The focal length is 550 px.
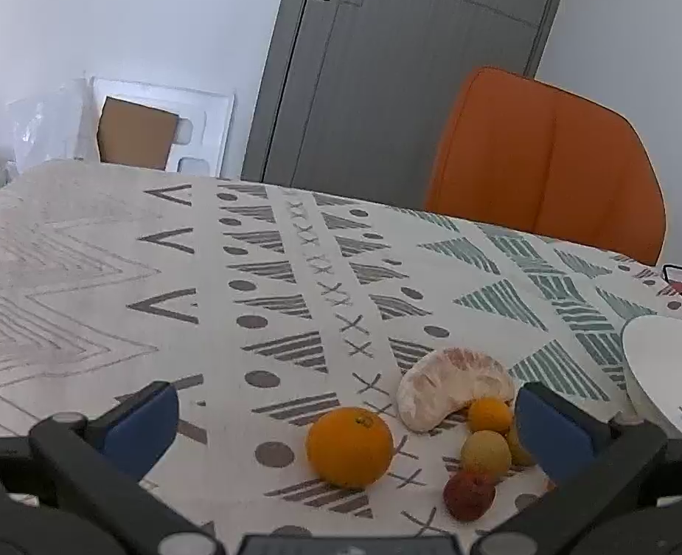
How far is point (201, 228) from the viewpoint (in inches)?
16.22

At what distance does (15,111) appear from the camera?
1.317 metres

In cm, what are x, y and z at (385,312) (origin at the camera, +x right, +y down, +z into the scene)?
(2.9, 2.3, 36.5)

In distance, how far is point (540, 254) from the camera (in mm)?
553

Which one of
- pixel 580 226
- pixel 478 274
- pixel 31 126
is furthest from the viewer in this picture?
pixel 31 126

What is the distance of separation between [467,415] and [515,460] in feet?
0.137

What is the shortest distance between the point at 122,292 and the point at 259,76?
142.1 centimetres

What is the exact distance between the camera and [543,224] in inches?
34.71

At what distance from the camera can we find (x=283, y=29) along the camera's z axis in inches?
59.64

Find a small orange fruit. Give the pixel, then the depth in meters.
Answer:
(490, 413), 0.285 meters

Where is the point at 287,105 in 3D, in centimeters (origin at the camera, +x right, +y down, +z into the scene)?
(-16.6, -53.2, 163.9)

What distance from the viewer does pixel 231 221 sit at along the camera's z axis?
0.435 metres

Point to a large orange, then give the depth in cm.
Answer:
[349,446], 22.9 cm

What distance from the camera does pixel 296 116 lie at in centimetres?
166.2

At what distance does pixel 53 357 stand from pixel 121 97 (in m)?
1.483

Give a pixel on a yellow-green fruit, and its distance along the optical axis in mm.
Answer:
(485, 451), 255 mm

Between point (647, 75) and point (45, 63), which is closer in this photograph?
point (647, 75)

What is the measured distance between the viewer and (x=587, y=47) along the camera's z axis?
1446mm

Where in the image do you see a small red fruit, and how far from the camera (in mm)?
(469,493), 234 mm

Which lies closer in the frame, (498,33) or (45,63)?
(45,63)

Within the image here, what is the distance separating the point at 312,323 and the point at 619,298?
34.4 cm
